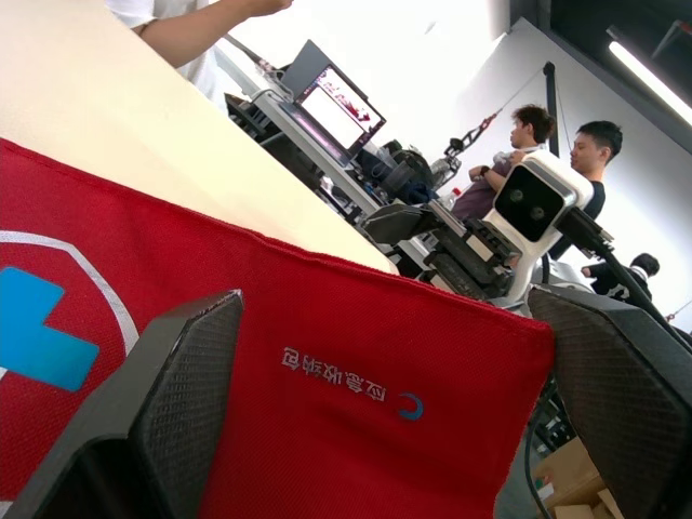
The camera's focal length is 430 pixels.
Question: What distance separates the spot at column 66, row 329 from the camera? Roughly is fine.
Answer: About 11 cm.

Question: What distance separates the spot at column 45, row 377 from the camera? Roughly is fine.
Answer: About 9 cm.

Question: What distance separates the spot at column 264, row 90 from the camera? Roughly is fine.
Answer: About 117 cm.

